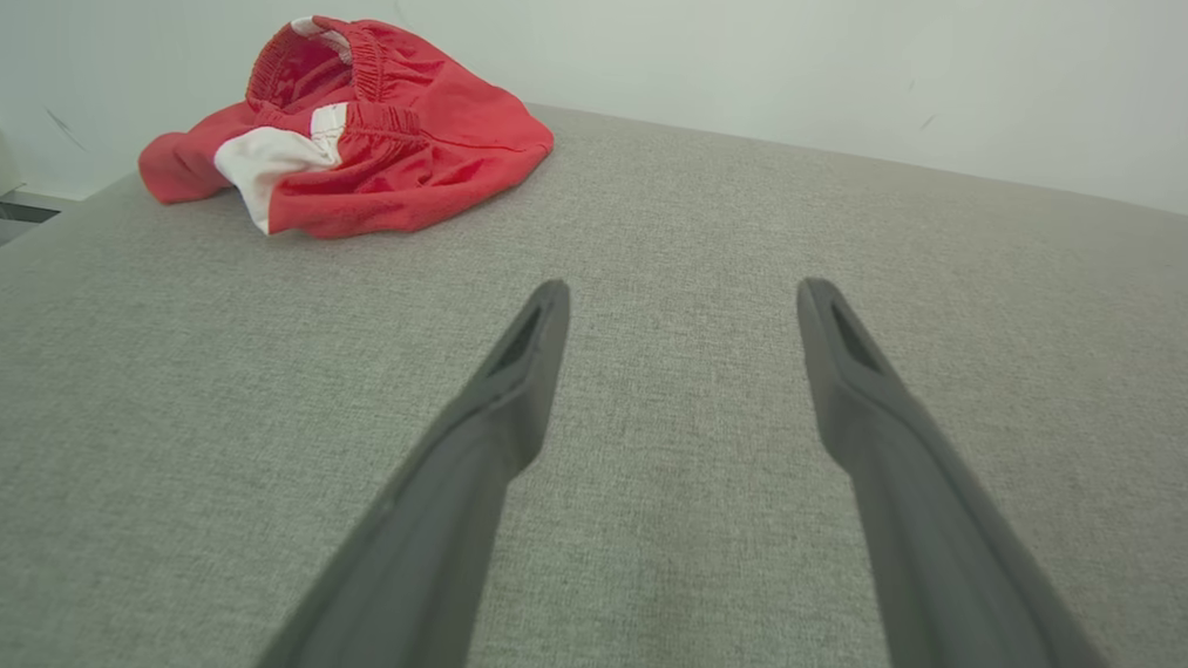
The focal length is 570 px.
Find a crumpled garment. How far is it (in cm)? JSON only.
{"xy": [381, 145], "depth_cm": 28.0}
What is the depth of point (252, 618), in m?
0.151
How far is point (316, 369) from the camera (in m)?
0.210
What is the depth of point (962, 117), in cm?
62.9
